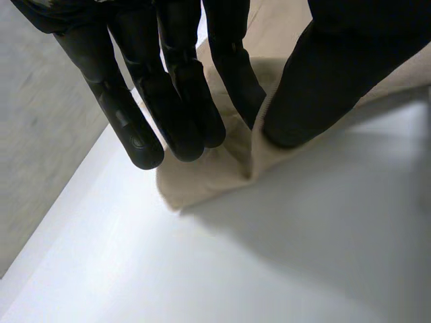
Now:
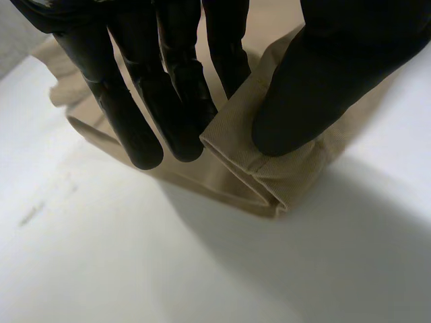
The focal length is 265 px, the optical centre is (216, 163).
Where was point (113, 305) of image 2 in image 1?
out of view
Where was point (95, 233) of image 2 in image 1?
out of view
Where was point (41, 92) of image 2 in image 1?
[113, 230]
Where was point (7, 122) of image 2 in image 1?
[69, 296]
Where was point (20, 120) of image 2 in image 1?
[91, 298]
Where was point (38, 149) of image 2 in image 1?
out of view
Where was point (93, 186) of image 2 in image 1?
out of view
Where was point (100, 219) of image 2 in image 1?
out of view
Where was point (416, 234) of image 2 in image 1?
out of view
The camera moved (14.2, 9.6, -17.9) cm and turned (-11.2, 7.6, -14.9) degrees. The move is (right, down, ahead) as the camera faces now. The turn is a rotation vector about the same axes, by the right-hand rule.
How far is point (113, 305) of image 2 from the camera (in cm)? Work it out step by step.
In image 1: out of view, so can't triangulate
Depth by eye ≈ 14.6 cm
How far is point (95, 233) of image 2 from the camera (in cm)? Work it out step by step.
In image 1: out of view, so can't triangulate
Depth by eye ≈ 18.0 cm
